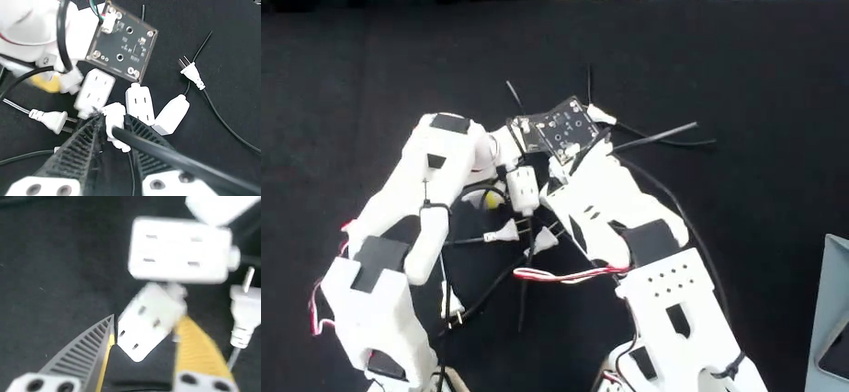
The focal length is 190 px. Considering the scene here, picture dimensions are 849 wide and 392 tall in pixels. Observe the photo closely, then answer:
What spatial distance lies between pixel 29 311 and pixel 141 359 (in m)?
0.10

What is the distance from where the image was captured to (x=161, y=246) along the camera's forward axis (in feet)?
0.32

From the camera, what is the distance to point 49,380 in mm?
70

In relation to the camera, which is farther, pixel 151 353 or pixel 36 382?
pixel 151 353

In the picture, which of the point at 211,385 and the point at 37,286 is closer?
the point at 211,385

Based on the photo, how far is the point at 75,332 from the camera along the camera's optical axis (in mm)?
151

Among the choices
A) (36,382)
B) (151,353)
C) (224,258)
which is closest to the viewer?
(36,382)

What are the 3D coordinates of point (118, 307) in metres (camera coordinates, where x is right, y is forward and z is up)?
(-0.005, 0.136, -0.012)

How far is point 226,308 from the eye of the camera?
0.12 metres

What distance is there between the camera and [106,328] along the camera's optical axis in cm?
11.2

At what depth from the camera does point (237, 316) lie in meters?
0.11

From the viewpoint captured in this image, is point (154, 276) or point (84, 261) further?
point (84, 261)

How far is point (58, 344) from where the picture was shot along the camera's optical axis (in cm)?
15.8

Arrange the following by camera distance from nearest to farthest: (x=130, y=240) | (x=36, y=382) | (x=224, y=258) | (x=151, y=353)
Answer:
(x=36, y=382) → (x=224, y=258) → (x=130, y=240) → (x=151, y=353)

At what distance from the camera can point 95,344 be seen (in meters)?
0.10

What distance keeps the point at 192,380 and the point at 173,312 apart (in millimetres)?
45

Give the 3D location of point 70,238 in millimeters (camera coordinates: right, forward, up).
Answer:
(-38, 127, 36)

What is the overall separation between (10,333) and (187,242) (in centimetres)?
16.4

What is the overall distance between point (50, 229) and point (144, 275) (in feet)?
0.25

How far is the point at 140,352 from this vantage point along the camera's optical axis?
0.13 metres

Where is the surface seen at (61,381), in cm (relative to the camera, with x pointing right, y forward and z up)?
(-2.4, 7.0, -3.4)

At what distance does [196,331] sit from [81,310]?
0.274ft

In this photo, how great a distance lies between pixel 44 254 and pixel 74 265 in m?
0.02
